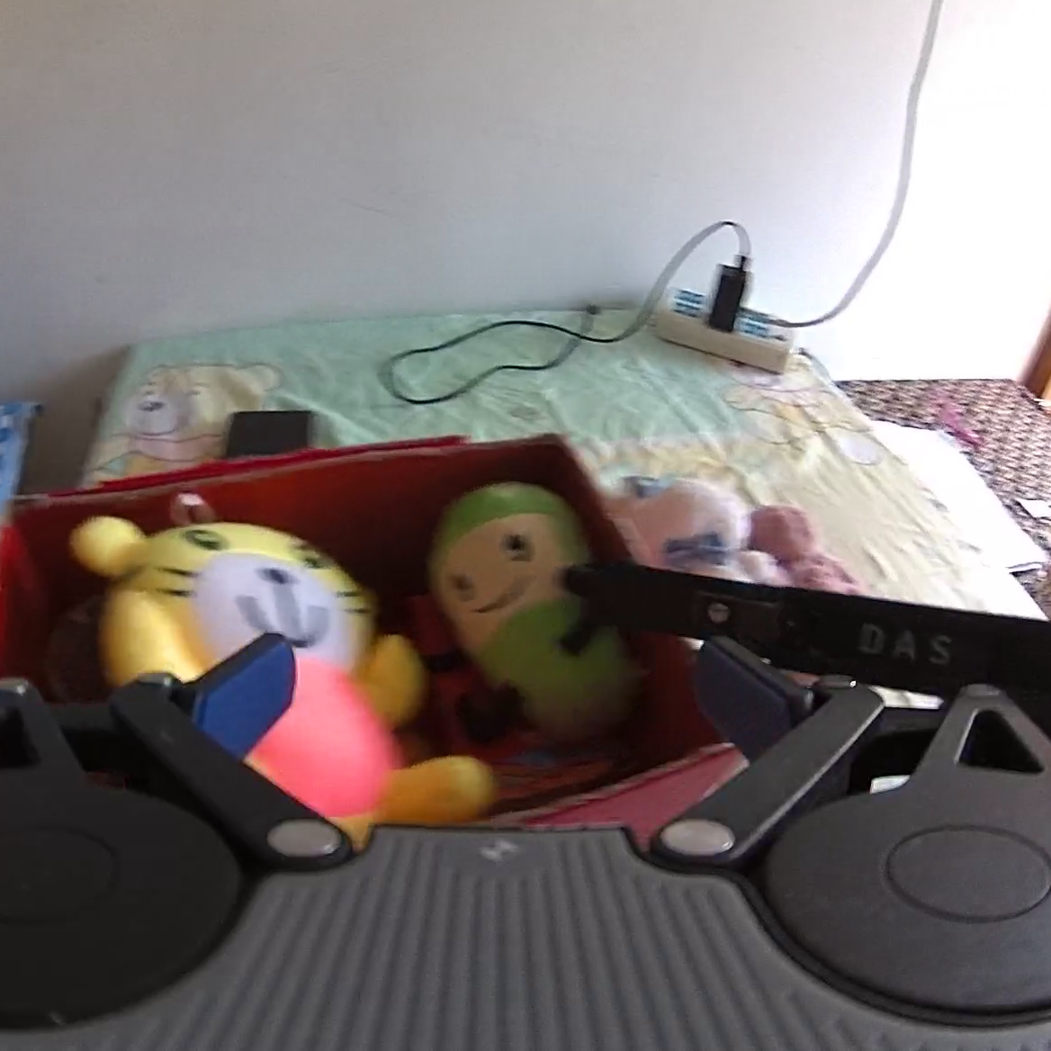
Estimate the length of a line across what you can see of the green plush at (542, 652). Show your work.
Actual span ≈ 12.5 cm
Edge pixels: (479, 490), (578, 741)
Span in the image = √((578 − 479)² + (741 − 490)²) = 270 px
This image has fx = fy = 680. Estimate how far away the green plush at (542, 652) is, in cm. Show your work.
Depth = focal length × actual span / span in the image = 680 × 12.5 / 270 = 31.5 cm
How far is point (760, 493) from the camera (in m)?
0.547
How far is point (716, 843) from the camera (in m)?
0.061
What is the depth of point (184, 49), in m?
0.467
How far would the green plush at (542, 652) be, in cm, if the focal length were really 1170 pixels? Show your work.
Depth = focal length × actual span / span in the image = 1170 × 12.5 / 270 = 54.2 cm
